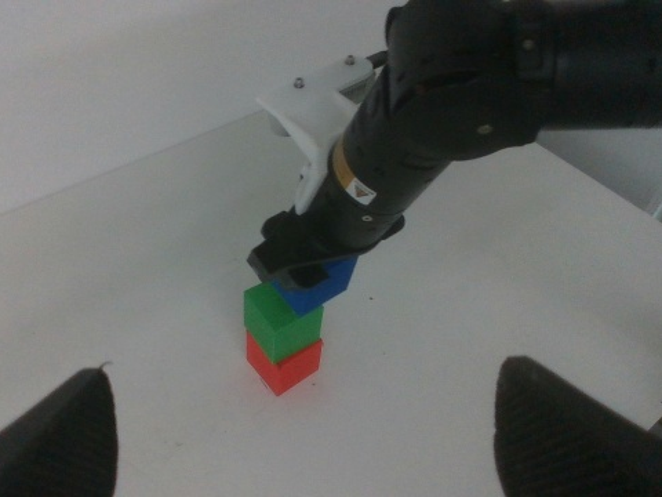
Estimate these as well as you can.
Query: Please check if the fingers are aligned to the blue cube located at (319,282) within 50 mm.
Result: No.
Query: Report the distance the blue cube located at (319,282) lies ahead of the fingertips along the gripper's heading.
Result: Still 31.3 cm.
